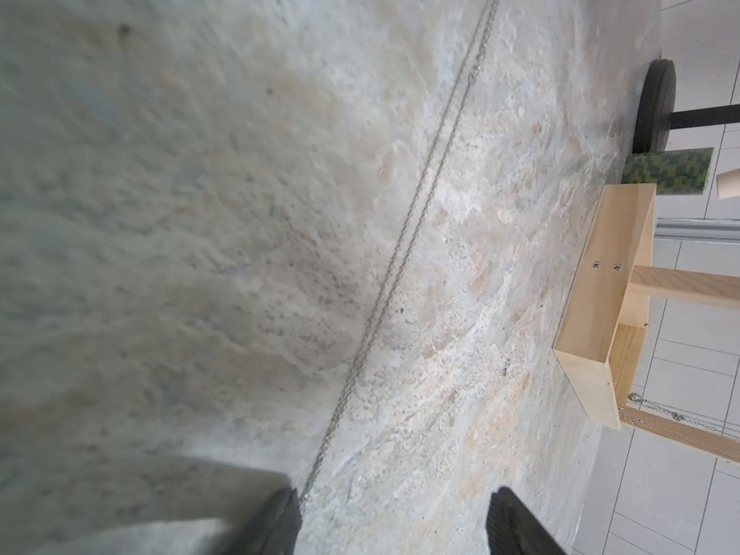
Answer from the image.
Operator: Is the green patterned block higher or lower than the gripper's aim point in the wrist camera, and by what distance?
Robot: Up: 49 millimetres
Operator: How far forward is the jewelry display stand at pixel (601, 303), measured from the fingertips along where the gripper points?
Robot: Around 179 millimetres
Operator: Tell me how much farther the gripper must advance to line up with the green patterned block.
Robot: Around 285 millimetres
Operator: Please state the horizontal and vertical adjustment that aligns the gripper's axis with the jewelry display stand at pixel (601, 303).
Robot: Right: 165 millimetres, down: 31 millimetres
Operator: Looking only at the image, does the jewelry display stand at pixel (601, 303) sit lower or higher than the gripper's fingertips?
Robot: Higher
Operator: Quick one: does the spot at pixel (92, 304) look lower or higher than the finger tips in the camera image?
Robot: Higher
